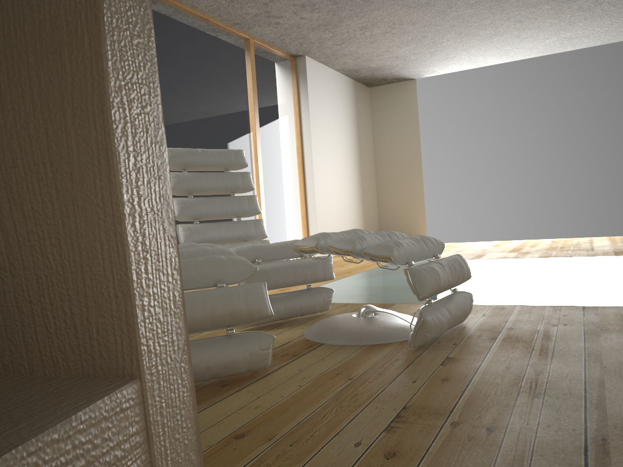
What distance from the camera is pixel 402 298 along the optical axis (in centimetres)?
312

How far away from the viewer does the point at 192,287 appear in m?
1.76

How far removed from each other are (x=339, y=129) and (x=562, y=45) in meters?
2.99

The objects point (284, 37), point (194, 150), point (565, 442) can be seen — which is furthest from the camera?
point (284, 37)

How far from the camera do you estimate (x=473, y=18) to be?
18.3ft

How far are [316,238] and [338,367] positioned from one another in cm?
58

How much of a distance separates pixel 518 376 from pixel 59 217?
1580mm

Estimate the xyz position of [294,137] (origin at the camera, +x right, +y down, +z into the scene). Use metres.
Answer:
(-0.20, -0.95, 6.40)

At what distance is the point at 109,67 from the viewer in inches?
9.2

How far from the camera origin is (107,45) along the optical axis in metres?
0.23

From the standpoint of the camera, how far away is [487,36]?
6.20 metres

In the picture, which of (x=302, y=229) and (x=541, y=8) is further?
(x=302, y=229)

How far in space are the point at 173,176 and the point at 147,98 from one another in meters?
2.87

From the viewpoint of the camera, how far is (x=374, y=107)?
8.30 metres

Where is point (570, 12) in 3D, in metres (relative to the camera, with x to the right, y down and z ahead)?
(2.70, -2.13, 5.61)

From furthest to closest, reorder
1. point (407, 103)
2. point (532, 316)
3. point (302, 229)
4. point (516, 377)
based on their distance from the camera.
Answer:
point (407, 103) → point (302, 229) → point (532, 316) → point (516, 377)

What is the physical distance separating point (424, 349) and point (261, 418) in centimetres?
78

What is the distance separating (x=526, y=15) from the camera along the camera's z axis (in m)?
5.61

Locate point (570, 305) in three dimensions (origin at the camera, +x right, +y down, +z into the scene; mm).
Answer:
(1239, 422, 2575)

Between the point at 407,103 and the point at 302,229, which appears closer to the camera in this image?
the point at 302,229

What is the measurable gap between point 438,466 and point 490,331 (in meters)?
1.21

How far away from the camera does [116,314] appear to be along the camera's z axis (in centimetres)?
24

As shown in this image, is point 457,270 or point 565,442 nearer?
point 565,442
